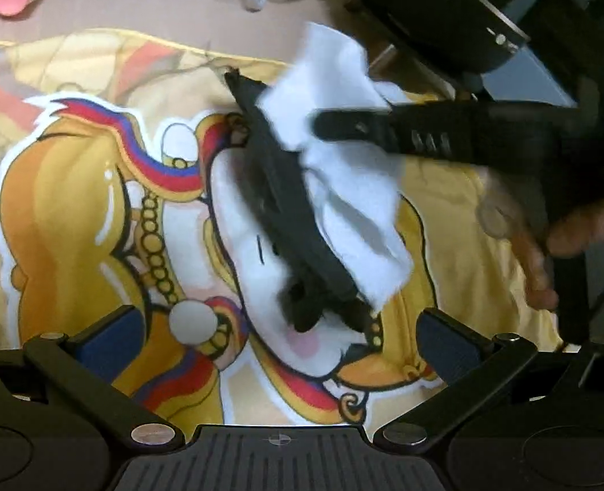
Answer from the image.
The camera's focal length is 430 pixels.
Q1. How far away from the viewer does the white cloth at 335,97 sit?
A1. 23.8 centimeters.

Q2. How far away from the viewer does the yellow cartoon-print cloth at 60,195 sit?
A2. 17.9 centimeters.

Q3. How far away from the viewer does pixel 106,356 sit?
A3. 10.9 centimeters.

